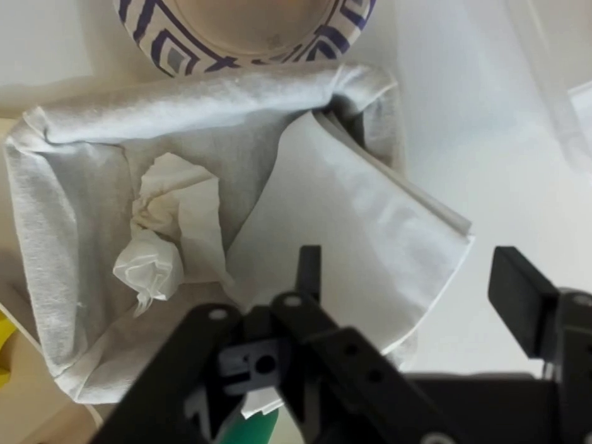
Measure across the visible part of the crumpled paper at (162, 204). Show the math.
True size ≈ 7.6 cm
Endpoints: (157, 158), (174, 291)
Size in pixels = √((174 − 157)² + (291 − 158)²) = 134 px
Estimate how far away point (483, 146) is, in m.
0.28
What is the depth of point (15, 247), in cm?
31.7
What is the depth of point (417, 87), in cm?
27.4
